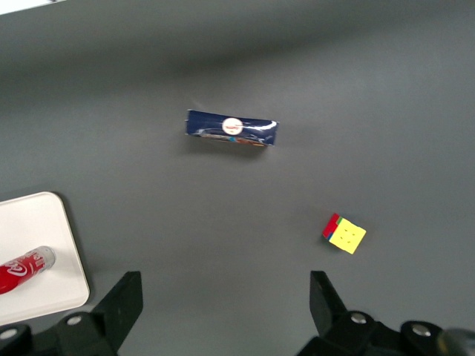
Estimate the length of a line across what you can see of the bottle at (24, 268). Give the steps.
Real size ≈ 4.6 cm
Edge pixels: (19, 257), (29, 278)
Size in the image = √((29 - 19)² + (278 - 257)²) = 23 px
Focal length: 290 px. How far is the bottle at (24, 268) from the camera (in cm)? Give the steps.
Distance from the camera = focal length × real size / size in the image = 290 × 4.6 / 23 = 58.0 cm
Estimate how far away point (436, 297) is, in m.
0.650
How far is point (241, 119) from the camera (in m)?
0.484
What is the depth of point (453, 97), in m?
0.604
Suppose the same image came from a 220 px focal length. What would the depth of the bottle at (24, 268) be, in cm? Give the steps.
Distance from the camera = focal length × real size / size in the image = 220 × 4.6 / 23 = 44.0 cm
